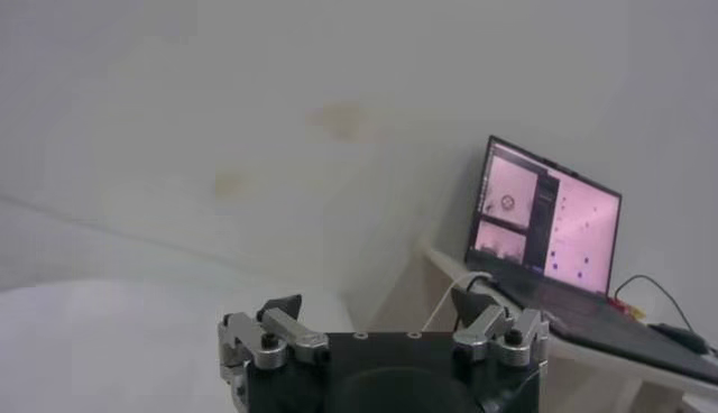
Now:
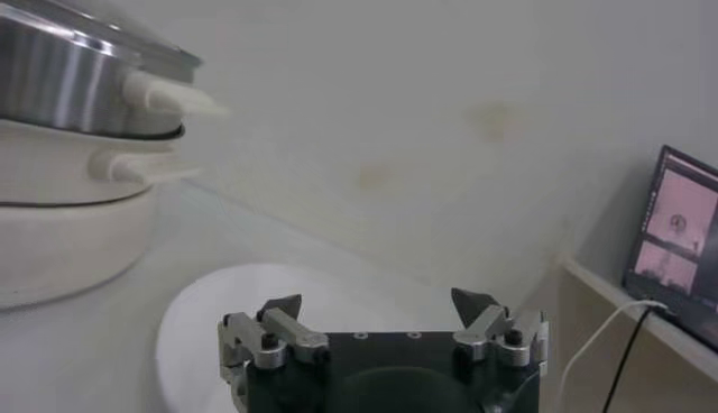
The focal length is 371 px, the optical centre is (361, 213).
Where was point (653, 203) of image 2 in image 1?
[486, 187]
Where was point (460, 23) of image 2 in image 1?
[297, 28]
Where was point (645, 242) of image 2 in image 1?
[482, 222]
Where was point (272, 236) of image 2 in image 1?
[114, 251]
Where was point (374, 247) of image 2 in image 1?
[238, 253]
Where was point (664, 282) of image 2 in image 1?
[500, 255]
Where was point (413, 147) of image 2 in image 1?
[266, 150]
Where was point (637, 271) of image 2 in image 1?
[477, 247]
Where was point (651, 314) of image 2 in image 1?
[476, 283]
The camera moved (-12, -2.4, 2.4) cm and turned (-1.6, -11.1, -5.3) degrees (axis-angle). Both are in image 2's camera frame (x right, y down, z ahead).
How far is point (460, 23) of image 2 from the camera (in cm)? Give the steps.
In image 1: (297, 28)
Lens distortion: small
Without the rotation = (297, 28) rotated by (1.6, 11.1, 5.3) degrees = (387, 15)
Parallax in x = 387 - 460 = -73 px
Pixels from centre = 387 - 361 = 26 px
Depth = (focal length · move right - pixels from centre · move ahead) / parallax = (371 · (-12) - 26 · 2.4) / (-73) = (-4452 - 62.4) / (-73) = -4514.4 / (-73) = 61.8 cm
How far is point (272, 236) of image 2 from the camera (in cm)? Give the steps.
In image 1: (114, 251)
Lens distortion: small
Without the rotation = (114, 251) rotated by (1.6, 11.1, 5.3) degrees = (205, 220)
Parallax in x = 205 - 272 = -67 px
Pixels from centre = 205 - 361 = -156 px
Depth = (focal length · move right - pixels from centre · move ahead) / parallax = (371 · (-12) - (-156) · 2.4) / (-67) = (-4452 - (-374.4)) / (-67) = -4077.6 / (-67) = 60.9 cm
